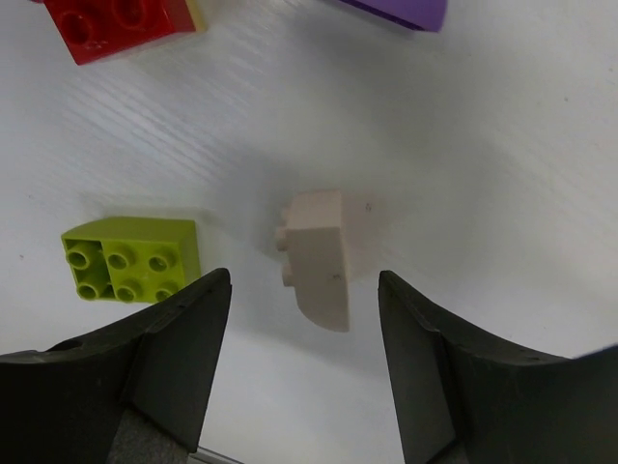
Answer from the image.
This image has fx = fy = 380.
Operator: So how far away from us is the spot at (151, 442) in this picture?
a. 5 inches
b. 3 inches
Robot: b
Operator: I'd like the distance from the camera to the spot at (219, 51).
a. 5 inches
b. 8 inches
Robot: a
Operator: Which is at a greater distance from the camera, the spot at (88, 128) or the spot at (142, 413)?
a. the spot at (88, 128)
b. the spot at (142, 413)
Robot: a
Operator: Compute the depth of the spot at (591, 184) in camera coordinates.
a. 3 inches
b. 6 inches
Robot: b
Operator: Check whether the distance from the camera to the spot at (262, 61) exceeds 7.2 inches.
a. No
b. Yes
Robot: a
